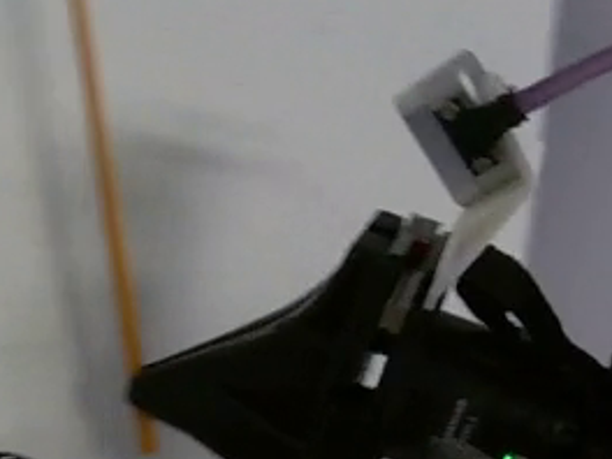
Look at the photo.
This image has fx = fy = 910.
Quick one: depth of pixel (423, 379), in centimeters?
It's about 29.3 cm away.

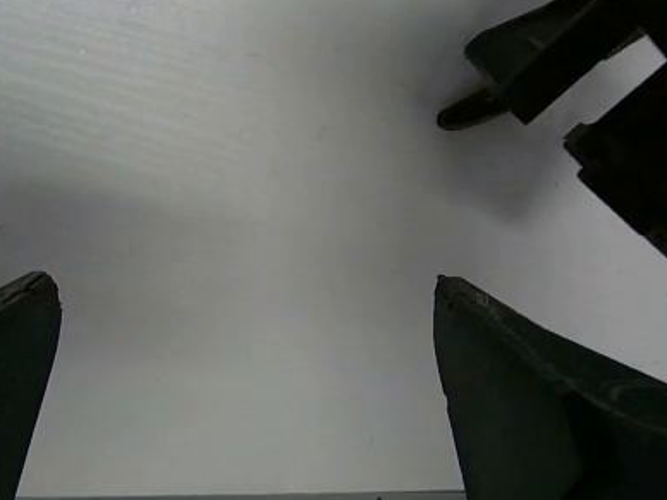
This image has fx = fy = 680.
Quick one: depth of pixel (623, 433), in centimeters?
It's about 7.3 cm away.

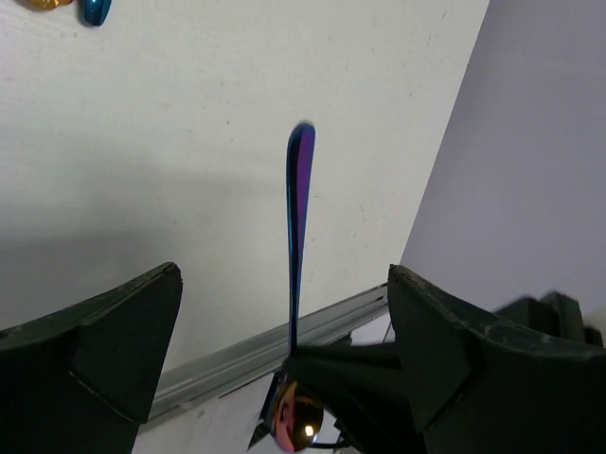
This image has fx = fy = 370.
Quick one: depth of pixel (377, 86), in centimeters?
It's about 40.7 cm away.

